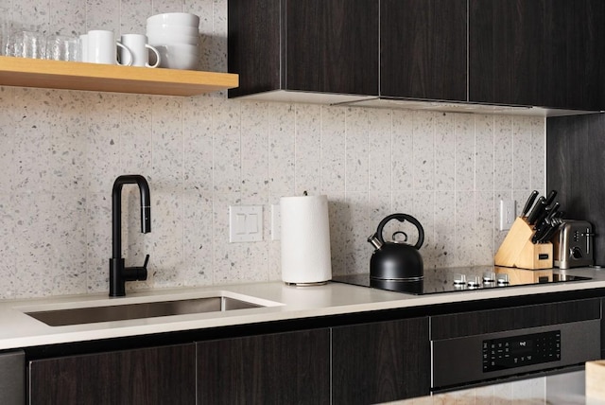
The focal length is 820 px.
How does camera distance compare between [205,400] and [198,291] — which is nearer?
[205,400]

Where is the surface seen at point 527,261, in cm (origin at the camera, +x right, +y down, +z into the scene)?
(94, 25, 344)

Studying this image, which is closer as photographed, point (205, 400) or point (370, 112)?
point (205, 400)

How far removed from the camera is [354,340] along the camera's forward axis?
249cm

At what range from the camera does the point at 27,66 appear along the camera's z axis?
88.5 inches

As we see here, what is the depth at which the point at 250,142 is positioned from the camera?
300 cm

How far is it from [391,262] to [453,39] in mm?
868

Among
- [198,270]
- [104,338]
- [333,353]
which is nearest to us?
[104,338]

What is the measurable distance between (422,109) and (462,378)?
1153mm

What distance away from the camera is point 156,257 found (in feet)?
9.22

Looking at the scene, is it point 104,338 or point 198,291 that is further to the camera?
point 198,291

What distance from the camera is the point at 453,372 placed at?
107 inches

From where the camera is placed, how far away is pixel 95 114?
269 centimetres

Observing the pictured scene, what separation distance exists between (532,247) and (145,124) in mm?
1696

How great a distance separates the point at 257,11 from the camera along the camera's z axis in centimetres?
281

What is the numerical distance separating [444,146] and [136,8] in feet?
4.70

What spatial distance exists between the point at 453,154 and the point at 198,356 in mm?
1728

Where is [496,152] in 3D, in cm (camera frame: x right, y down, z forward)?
(87, -22, 367)

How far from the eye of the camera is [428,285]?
9.53ft

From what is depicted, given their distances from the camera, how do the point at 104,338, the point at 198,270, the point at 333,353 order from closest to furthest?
the point at 104,338 → the point at 333,353 → the point at 198,270

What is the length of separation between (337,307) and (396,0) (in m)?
1.16

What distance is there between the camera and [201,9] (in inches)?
114

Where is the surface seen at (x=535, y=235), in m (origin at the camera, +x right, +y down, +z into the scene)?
(0.98, 0.14, 3.46)
